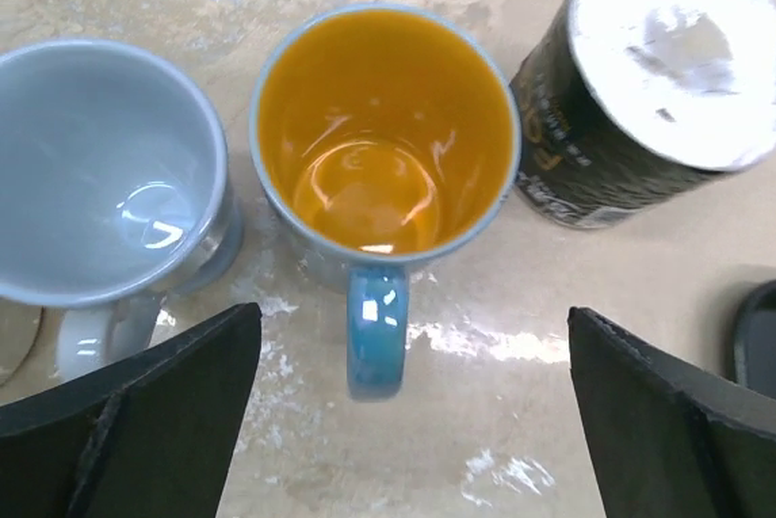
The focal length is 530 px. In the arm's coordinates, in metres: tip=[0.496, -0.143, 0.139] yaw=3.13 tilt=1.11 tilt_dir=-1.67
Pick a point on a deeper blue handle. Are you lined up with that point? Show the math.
Deeper blue handle: at (377, 297)
Going straight down, the gripper lands at: (406, 325)
Error right in the picture: about -0.009 m
Error up in the picture: about 0.008 m
Picture right, in the arm's axes = (cos(yaw), sin(yaw)) = (cos(3.13), sin(3.13)) = (-1.000, 0.012)
Picture up, in the arm's axes = (-sin(yaw), cos(yaw)) = (-0.012, -1.000)
Move = error right * picture right + error up * picture up = -0.009 * (-1.000, 0.012) + 0.008 * (-0.012, -1.000) = (0.009, -0.008) m
Target = tip + move = (0.496, -0.143) + (0.009, -0.008) = (0.505, -0.151) m
Length of the move = sqrt(0.009^2 + (-0.008)^2) = 0.012 m
Lined up (within 0.02 m)? 0.012 < 0.02, so yes
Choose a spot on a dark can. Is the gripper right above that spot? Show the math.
Dark can: at (606, 155)
Going straight down, the gripper lands at: (406, 325)
Error right in the picture: about 0.080 m
Error up in the picture: about 0.070 m
Picture right, in the arm's axes = (cos(yaw), sin(yaw)) = (cos(3.13), sin(3.13)) = (-1.000, 0.012)
Picture up, in the arm's axes = (-sin(yaw), cos(yaw)) = (-0.012, -1.000)
Move = error right * picture right + error up * picture up = 0.080 * (-1.000, 0.012) + 0.070 * (-0.012, -1.000) = (-0.081, -0.069) m
Target = tip + move = (0.496, -0.143) + (-0.081, -0.069) = (0.415, -0.212) m
Length of the move = sqrt((-0.081)^2 + (-0.069)^2) = 0.106 m
Lined up (within 0.02 m)? 0.106 >= 0.02, so no
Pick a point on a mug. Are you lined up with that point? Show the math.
Mug: at (122, 214)
Going straight down, the gripper lands at: (406, 325)
Error right in the picture: about -0.116 m
Error up in the picture: about 0.051 m
Picture right, in the arm's axes = (cos(yaw), sin(yaw)) = (cos(3.13), sin(3.13)) = (-1.000, 0.012)
Picture up, in the arm's axes = (-sin(yaw), cos(yaw)) = (-0.012, -1.000)
Move = error right * picture right + error up * picture up = -0.116 * (-1.000, 0.012) + 0.051 * (-0.012, -1.000) = (0.115, -0.052) m
Target = tip + move = (0.496, -0.143) + (0.115, -0.052) = (0.611, -0.195) m
Length of the move = sqrt(0.115^2 + (-0.052)^2) = 0.126 m
Lined up (within 0.02 m)? 0.126 >= 0.02, so no
